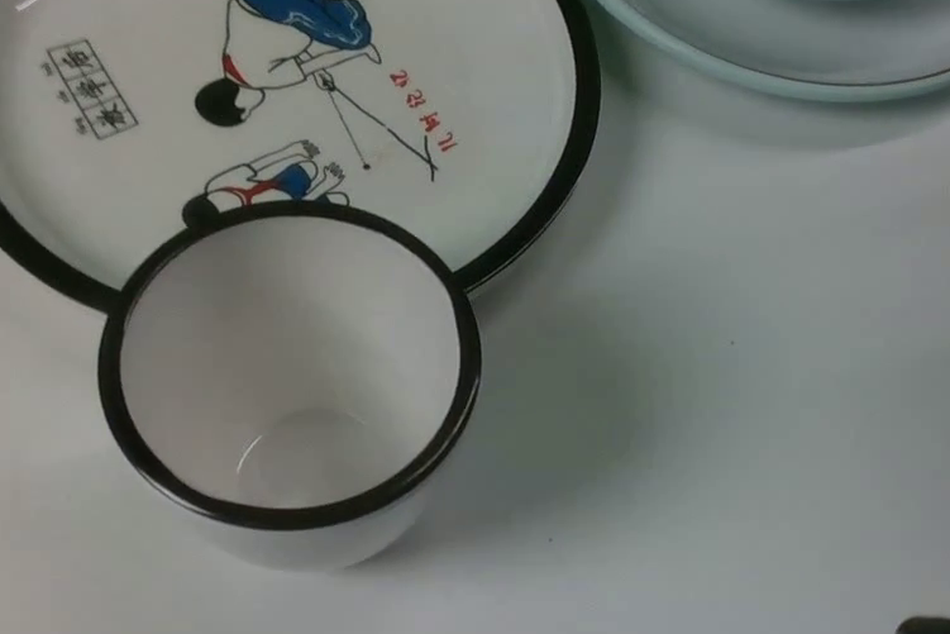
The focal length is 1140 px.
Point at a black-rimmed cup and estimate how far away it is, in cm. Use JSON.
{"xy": [291, 337], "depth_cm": 27.7}
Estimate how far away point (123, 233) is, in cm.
32.1
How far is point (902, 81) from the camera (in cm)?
36.4
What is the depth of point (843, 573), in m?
0.31
